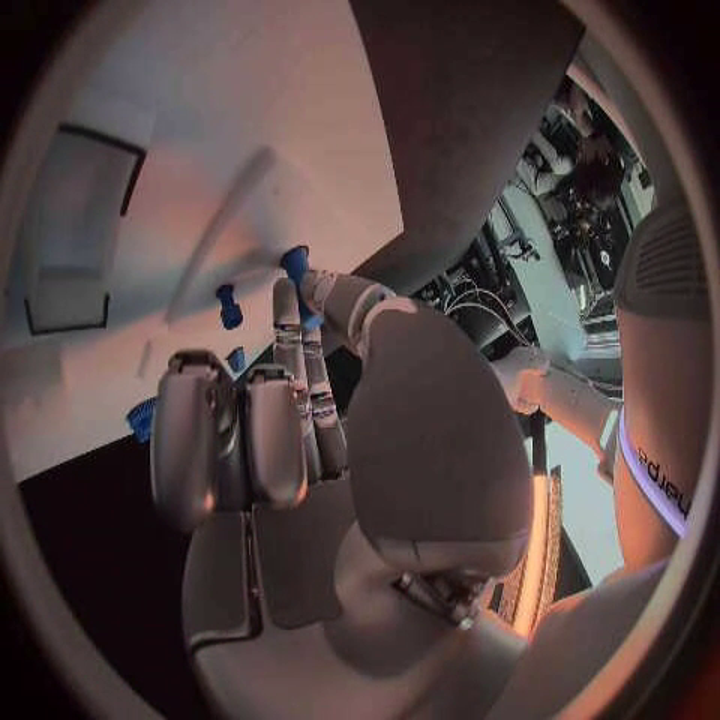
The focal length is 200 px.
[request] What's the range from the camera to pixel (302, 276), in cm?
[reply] approx. 11.9 centimetres
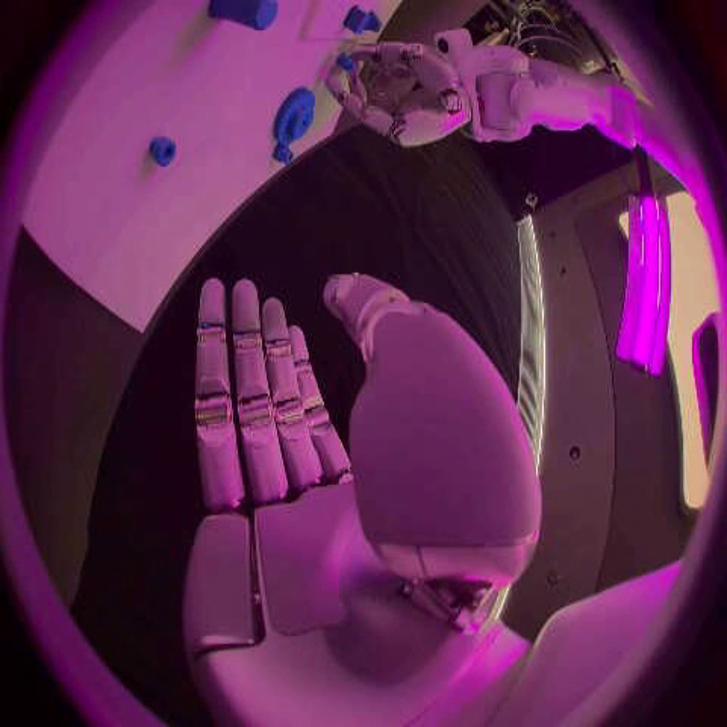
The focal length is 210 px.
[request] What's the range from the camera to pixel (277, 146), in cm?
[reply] approx. 17.9 centimetres
